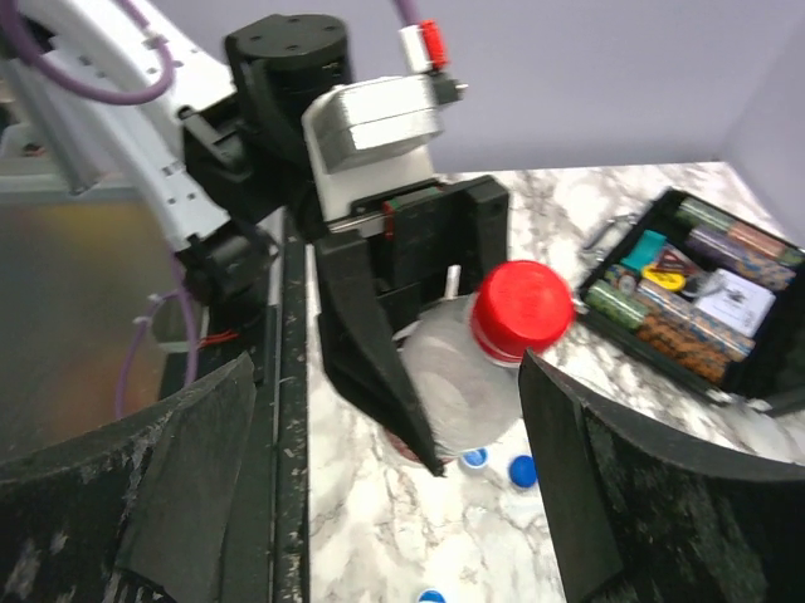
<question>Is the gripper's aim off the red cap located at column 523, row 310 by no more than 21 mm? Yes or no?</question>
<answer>No</answer>
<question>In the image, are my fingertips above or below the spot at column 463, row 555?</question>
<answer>Above</answer>
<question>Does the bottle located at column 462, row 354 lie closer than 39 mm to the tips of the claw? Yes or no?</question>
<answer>No</answer>
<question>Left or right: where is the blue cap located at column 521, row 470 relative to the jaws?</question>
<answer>Right</answer>
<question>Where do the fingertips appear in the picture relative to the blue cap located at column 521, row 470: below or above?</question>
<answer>Above</answer>
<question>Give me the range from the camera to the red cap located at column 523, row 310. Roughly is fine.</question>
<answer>157 mm</answer>
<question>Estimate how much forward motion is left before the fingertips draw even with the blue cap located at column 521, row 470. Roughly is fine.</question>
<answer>107 mm</answer>
